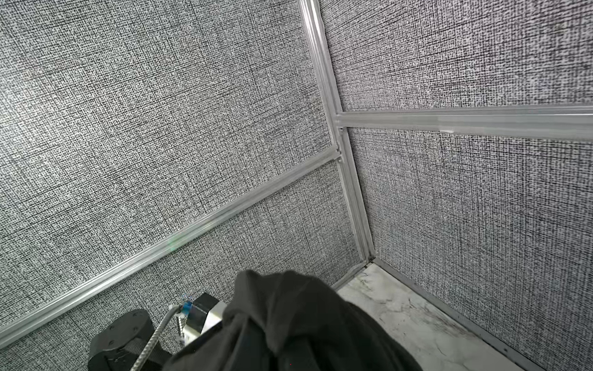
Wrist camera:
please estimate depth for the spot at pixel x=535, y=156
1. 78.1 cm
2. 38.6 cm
2
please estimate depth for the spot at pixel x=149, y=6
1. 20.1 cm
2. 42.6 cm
2
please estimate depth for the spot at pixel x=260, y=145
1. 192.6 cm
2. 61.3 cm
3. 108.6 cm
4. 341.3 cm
2
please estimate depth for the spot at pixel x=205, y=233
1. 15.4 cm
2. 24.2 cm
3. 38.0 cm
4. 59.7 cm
4
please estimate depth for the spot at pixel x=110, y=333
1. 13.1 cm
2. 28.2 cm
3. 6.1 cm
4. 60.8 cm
2
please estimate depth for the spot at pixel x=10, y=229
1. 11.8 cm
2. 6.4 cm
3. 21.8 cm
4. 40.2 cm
4
